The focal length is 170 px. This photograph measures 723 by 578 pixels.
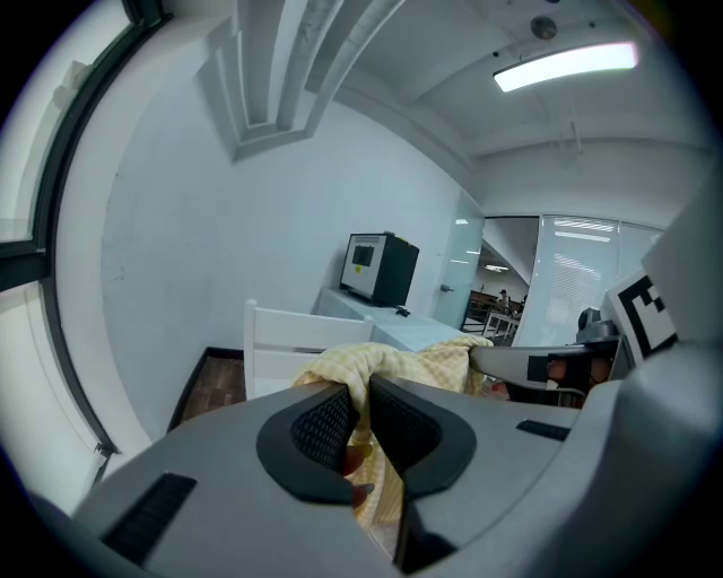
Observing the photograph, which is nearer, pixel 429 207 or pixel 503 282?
pixel 429 207

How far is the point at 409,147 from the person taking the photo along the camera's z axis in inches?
61.79

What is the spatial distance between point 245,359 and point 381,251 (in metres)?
0.920

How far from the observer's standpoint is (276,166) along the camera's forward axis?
1111 millimetres

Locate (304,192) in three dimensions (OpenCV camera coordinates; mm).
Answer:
(-465, -809, 1258)

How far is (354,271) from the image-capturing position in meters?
1.274

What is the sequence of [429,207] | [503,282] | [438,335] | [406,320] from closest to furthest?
[438,335], [406,320], [429,207], [503,282]

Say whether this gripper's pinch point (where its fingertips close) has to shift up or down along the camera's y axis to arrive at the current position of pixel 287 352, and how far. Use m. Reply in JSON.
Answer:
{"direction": "down", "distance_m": 0.124}

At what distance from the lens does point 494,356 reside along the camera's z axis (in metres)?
0.128

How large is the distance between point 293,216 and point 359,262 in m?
0.671

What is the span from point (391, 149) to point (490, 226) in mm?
2499

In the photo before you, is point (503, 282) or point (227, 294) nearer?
point (227, 294)

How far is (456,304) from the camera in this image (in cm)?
233.2

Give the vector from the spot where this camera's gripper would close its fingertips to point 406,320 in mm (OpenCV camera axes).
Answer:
(262, 126, 878)

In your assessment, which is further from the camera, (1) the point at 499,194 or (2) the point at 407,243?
(1) the point at 499,194

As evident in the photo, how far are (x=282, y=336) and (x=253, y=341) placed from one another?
0.083 metres

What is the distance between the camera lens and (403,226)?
1.729m

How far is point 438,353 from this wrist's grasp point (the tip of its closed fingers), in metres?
0.071

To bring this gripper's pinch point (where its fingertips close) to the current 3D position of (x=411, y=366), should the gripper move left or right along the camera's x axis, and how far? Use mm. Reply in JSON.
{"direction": "right", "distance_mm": 31}

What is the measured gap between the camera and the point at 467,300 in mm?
2446

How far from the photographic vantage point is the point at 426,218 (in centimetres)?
184.3

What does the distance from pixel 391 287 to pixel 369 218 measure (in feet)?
2.549

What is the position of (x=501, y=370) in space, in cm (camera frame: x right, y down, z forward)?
(12.3, 7.1, 11.7)

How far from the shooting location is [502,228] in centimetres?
286.3

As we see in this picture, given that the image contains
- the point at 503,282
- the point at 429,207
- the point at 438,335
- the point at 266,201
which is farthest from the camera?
the point at 503,282

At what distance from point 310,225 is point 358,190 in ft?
1.866

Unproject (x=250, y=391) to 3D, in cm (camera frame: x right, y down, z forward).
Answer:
(-35.1, 32.3, 43.9)
